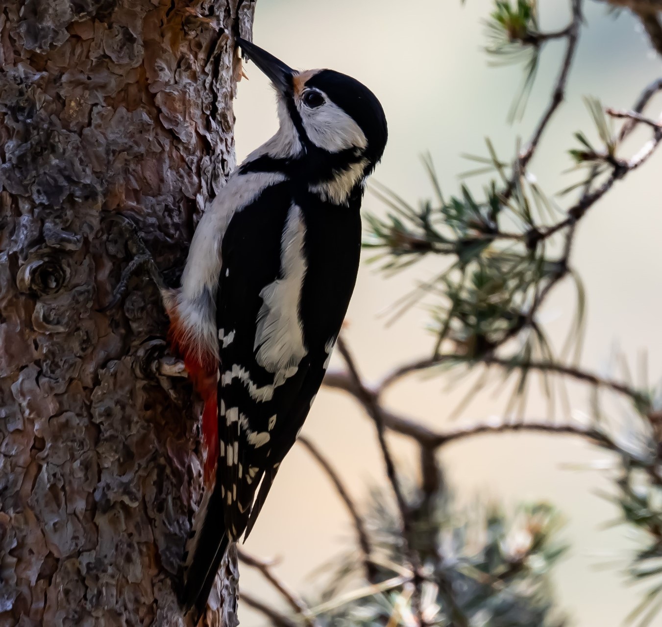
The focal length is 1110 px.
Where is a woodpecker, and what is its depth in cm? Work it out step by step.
Position in the image: (271, 293)
Opposite edges: (195, 611), (326, 71)
Apparent size = √((326 − 195)² + (611 − 71)²) = 556 px
Real size ≈ 21.5 cm
Depth = focal length × real size / apparent size = 1110 × 21.5 / 556 = 42.9 cm
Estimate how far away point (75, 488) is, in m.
0.37
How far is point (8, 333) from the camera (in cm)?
37.5
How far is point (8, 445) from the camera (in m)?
0.37
